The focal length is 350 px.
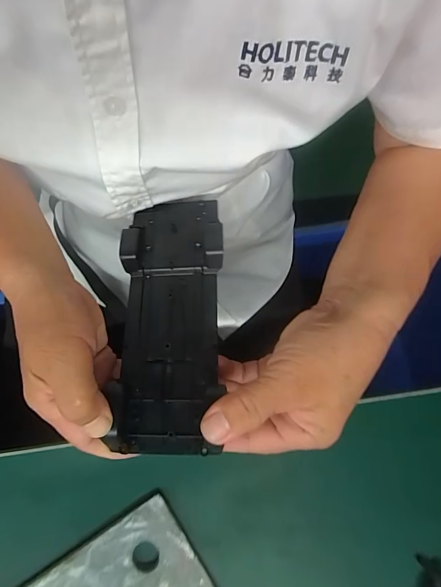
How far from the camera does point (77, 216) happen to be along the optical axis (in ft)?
1.239

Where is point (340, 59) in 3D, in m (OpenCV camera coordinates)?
(0.060, -0.120, 0.191)

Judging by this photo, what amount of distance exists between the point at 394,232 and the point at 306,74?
0.119 metres

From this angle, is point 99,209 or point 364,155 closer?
point 99,209

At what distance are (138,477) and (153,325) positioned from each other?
111 mm

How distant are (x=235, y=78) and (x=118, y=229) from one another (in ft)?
0.748

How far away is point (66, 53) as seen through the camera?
0.184 m

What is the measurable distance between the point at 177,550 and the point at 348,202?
0.738m

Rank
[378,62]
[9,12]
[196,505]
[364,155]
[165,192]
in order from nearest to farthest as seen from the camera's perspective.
[9,12], [378,62], [196,505], [165,192], [364,155]

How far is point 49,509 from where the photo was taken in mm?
230

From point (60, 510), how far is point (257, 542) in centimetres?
14.0

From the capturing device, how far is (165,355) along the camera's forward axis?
0.798 feet

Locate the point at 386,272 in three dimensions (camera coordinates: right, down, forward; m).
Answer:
(0.102, -0.013, 0.230)

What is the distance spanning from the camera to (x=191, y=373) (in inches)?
9.34

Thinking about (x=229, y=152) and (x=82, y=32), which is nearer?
(x=82, y=32)

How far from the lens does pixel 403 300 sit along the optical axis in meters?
0.221

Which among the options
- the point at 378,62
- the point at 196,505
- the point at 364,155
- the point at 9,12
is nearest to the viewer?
the point at 9,12

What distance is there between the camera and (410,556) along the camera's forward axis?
0.837ft

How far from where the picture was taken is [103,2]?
0.528 feet

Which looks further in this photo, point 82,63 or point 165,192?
point 165,192

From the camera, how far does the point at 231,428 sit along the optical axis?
0.195 meters

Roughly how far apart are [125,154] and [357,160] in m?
0.685

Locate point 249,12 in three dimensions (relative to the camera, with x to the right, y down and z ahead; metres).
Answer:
(0.012, -0.129, 0.167)
